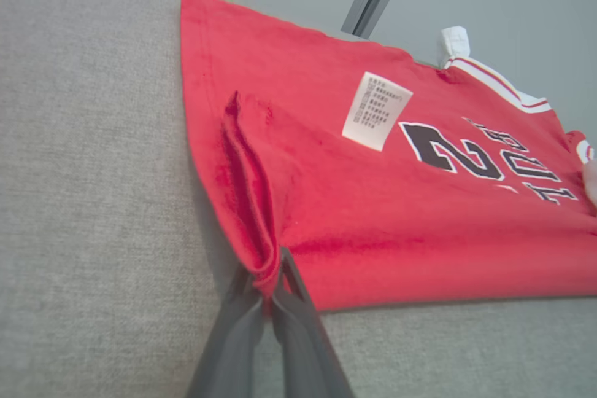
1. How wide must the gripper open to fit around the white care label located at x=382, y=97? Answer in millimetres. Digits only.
24
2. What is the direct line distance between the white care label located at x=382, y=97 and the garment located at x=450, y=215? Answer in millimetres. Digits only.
66
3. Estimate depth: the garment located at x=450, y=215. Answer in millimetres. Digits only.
147
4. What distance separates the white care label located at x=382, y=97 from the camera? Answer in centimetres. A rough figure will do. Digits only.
14
